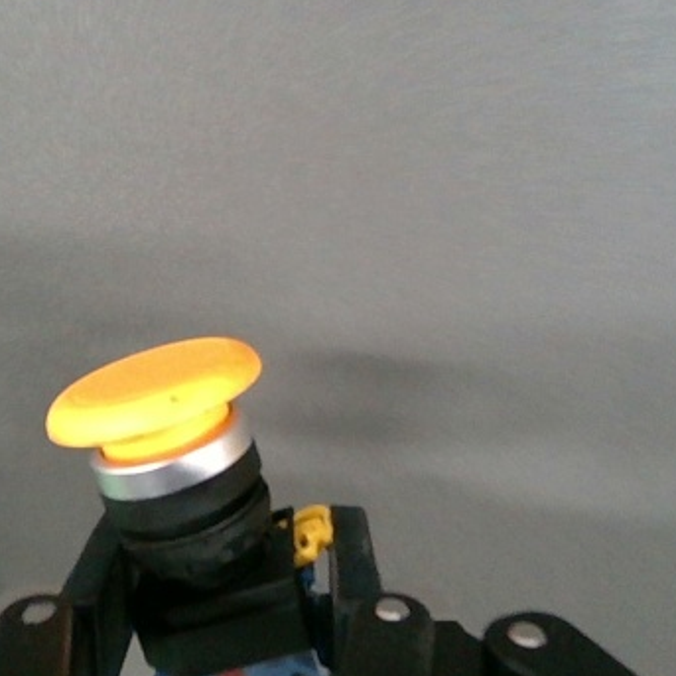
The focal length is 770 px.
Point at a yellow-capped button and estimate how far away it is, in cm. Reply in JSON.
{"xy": [154, 403], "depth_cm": 13.4}
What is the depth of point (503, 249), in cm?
20.0
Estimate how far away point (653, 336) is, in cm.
20.2
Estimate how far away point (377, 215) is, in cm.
20.1
